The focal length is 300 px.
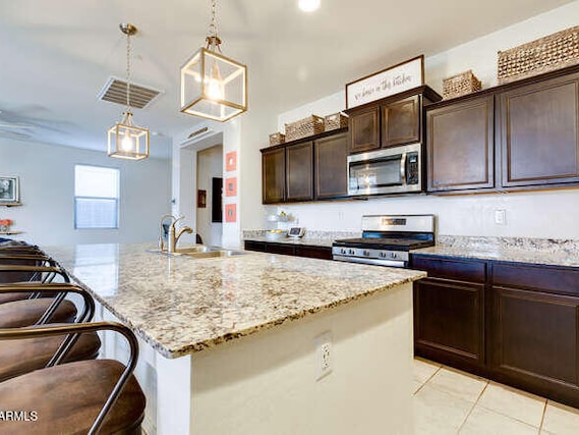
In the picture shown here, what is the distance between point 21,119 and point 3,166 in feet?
5.19

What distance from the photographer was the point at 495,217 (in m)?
2.56

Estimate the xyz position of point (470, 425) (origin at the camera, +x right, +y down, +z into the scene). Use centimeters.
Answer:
(103, 118, 171)

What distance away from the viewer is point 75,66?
3.09m

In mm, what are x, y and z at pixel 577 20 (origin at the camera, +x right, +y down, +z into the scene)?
(2108, -1437, 2207)

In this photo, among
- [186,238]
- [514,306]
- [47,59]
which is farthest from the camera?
[186,238]

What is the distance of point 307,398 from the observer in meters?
0.88

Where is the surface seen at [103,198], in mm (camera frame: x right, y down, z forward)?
(-4269, -441, 6853)

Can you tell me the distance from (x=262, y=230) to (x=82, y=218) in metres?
4.58

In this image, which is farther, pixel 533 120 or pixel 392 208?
pixel 392 208

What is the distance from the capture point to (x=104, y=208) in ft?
22.5

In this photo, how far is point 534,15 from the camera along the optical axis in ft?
7.76

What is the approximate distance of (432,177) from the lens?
2645 mm

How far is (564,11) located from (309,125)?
2382mm

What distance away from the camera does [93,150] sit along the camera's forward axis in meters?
6.59

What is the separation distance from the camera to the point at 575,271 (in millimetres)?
1777

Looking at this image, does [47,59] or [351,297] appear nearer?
[351,297]

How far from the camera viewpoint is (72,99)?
3912mm

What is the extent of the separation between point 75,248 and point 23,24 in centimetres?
186

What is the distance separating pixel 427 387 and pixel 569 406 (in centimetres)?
78

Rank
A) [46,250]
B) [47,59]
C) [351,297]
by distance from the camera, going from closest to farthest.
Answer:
[351,297] < [46,250] < [47,59]

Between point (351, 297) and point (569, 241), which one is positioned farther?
point (569, 241)

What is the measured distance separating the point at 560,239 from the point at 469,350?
107 cm
